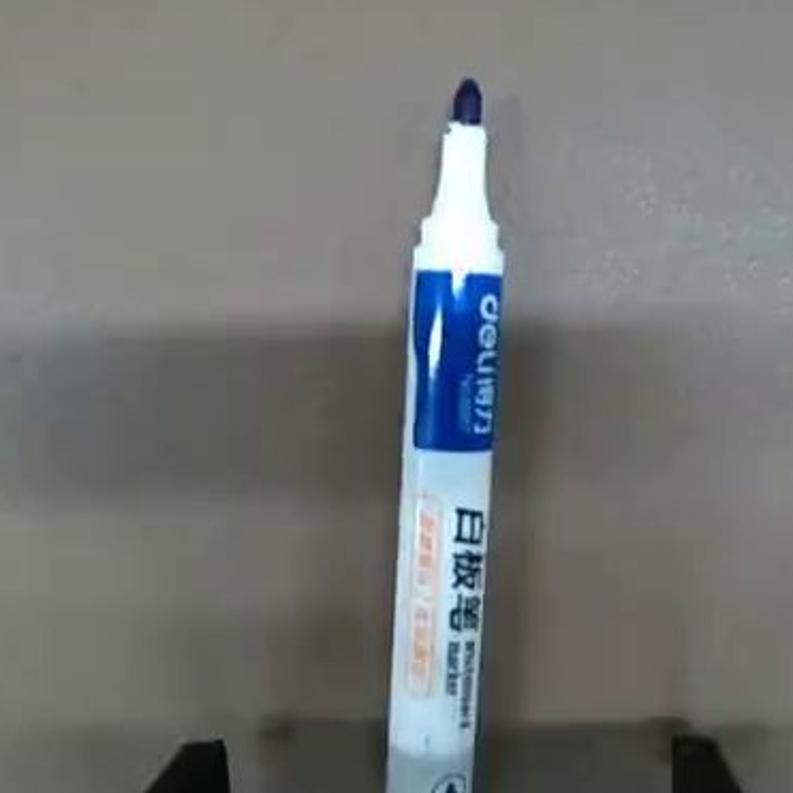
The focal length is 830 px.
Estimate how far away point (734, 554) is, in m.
0.14
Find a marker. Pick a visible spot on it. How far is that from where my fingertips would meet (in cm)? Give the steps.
Where the fingertips would meet: at (457, 751), depth ~ 15.6 cm
Marker: at (460, 263), depth ~ 12.9 cm
Ahead = object depth - fingertip depth = 12.9 - 15.6 = -2.7 cm
Right of the fingertips ~ 0.2 cm
Down from the fingertips ~ -8.5 cm
Total distance = sqrt(ahead**2 + right**2 + down**2) = sqrt((-2.7)**2 + 0.2**2 + (-8.5)**2) = 8.9 cm
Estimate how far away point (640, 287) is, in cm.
13.9
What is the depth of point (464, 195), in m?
0.13
